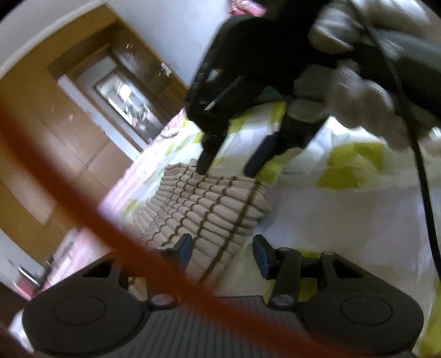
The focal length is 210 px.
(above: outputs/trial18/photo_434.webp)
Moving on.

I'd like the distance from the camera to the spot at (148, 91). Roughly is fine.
2.8 meters
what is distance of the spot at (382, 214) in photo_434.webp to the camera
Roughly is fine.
0.1 meters
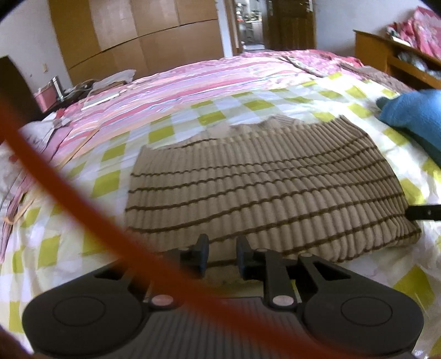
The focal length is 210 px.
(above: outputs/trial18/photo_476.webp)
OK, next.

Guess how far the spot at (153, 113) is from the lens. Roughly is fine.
0.5 meters
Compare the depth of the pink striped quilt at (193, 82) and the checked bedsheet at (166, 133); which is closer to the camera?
The checked bedsheet
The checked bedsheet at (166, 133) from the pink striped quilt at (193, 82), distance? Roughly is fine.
0.4 meters
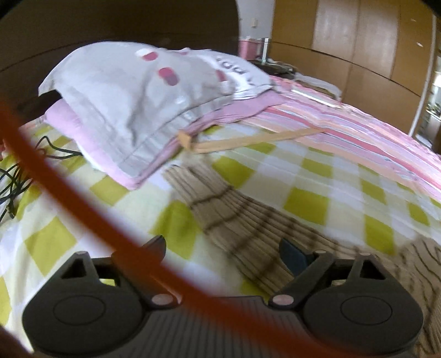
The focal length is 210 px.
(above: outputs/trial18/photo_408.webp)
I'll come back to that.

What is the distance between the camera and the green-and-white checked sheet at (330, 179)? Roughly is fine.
0.3 meters
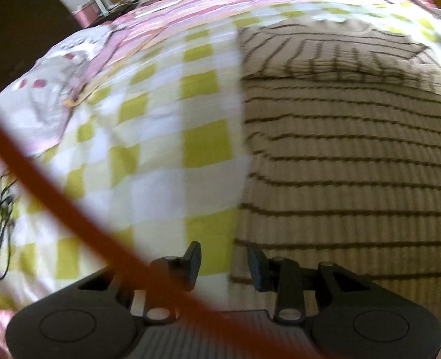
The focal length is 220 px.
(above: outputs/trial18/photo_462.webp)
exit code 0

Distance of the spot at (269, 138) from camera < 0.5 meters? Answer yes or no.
Yes
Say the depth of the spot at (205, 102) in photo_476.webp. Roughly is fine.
0.5 meters
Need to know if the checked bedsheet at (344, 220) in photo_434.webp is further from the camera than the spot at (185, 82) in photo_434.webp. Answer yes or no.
No
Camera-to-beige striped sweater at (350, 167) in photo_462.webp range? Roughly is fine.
0.2 meters
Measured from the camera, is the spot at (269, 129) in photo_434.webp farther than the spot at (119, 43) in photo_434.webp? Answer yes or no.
No
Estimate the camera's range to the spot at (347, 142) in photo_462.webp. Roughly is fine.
0.2 meters
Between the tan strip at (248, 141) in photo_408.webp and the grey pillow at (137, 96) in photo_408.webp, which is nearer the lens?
The grey pillow
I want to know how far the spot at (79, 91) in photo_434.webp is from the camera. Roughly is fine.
2.1 meters
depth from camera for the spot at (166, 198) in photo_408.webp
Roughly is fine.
0.2 meters
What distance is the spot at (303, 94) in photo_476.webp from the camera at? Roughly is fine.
0.5 meters
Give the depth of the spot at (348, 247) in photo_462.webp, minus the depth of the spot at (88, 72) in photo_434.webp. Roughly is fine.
-2.2 meters
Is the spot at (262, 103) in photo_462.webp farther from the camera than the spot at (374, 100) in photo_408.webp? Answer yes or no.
No
